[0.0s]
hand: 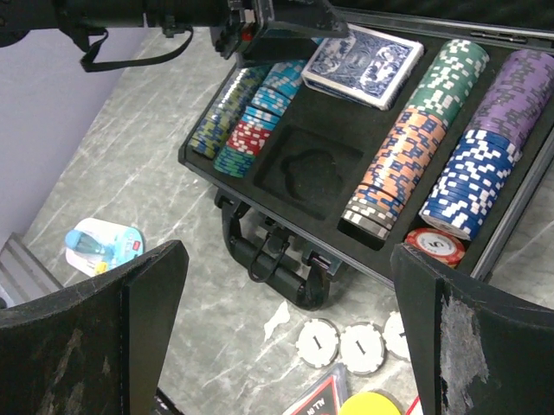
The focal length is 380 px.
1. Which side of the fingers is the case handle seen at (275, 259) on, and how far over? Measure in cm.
left: 2.0 centimetres
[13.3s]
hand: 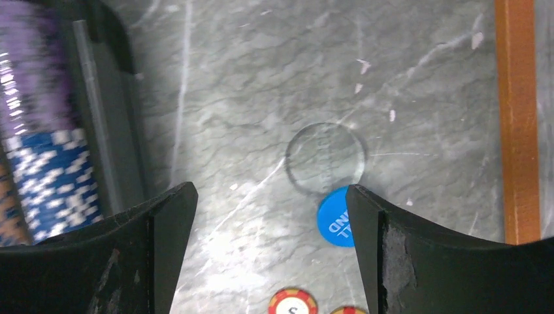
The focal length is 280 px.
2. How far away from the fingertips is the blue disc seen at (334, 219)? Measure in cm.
approx. 7.8 centimetres
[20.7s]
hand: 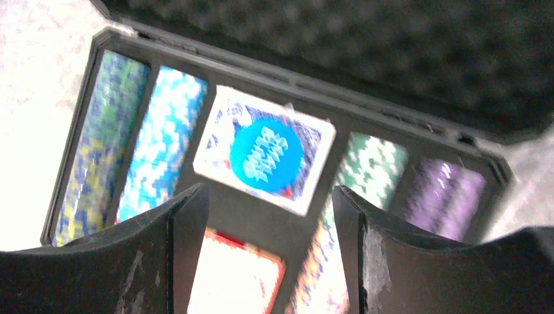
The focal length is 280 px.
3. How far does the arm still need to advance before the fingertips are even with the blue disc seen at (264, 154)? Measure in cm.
approx. 4.0 centimetres
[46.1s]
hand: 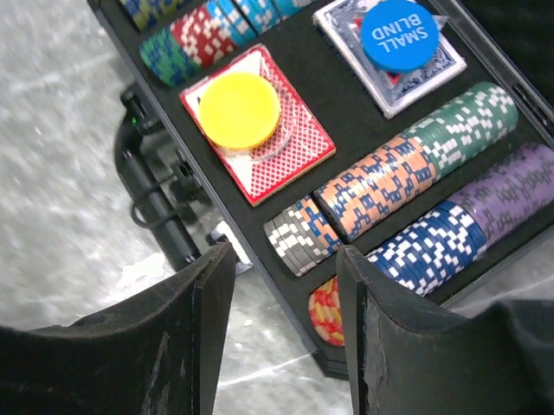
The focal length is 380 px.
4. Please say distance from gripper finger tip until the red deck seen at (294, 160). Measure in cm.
approx. 10.0 centimetres
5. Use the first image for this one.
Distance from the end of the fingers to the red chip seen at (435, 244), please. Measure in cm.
approx. 14.8 centimetres
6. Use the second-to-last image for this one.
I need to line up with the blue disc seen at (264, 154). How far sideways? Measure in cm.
left: 0.6 centimetres
